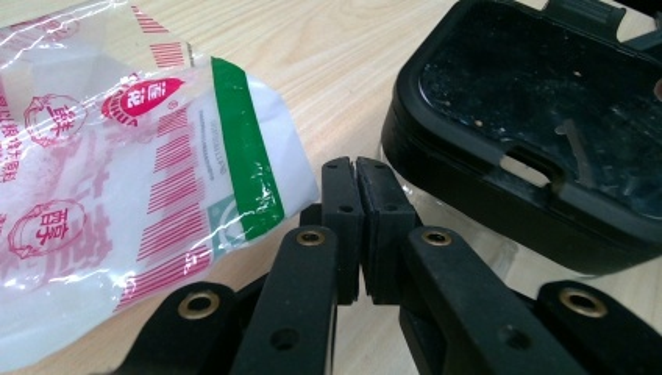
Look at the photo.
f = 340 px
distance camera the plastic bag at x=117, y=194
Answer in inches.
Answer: The plastic bag at x=117, y=194 sits about 4.2 in away.
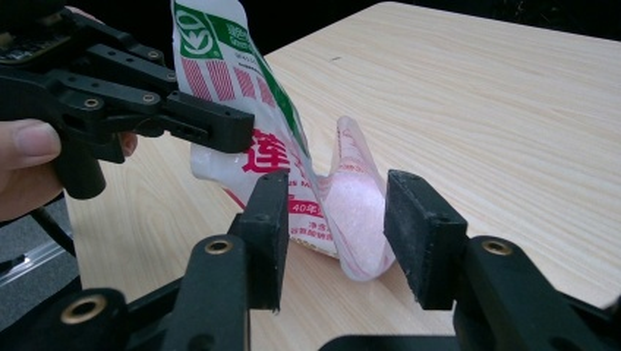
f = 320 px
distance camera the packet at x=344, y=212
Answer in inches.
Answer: The packet at x=344, y=212 sits about 8.6 in away.
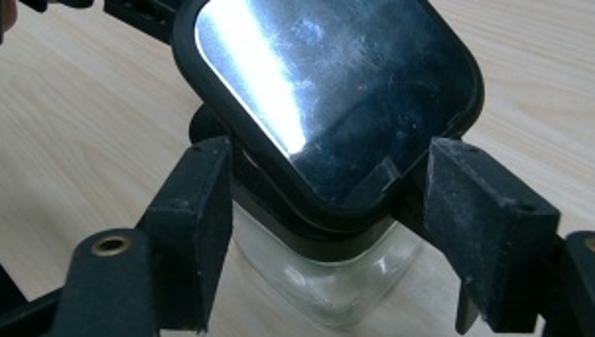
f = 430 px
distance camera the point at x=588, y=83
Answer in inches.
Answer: The point at x=588, y=83 sits about 9.8 in away.
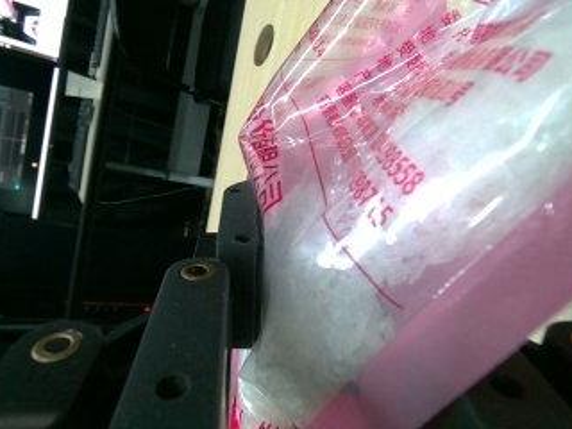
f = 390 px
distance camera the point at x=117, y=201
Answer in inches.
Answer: The point at x=117, y=201 sits about 67.6 in away.
